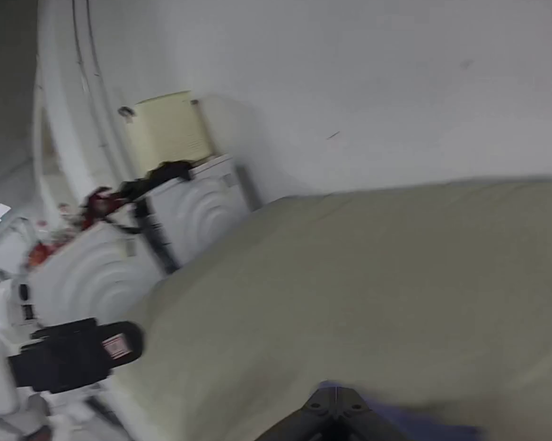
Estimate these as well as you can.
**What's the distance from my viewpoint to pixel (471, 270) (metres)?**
0.391m

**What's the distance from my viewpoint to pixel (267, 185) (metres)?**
1.620m

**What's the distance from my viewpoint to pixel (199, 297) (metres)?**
0.747m

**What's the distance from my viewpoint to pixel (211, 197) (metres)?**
1.397m

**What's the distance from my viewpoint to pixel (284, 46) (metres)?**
1.177m

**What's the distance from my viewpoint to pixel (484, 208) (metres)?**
0.591m

